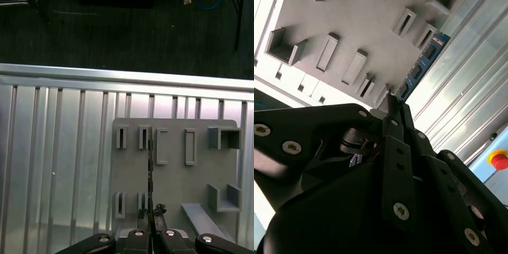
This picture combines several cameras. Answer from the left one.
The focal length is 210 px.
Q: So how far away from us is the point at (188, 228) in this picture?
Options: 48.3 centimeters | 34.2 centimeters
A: 34.2 centimeters
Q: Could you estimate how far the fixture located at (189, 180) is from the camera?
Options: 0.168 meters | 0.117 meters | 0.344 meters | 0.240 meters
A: 0.344 meters
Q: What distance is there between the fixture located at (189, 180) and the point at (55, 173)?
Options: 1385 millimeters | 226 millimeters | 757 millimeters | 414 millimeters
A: 226 millimeters
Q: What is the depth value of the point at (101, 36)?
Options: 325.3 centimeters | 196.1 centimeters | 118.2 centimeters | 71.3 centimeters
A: 118.2 centimeters
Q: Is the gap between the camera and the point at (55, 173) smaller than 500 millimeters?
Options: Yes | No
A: Yes
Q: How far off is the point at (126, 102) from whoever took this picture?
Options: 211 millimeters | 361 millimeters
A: 361 millimeters
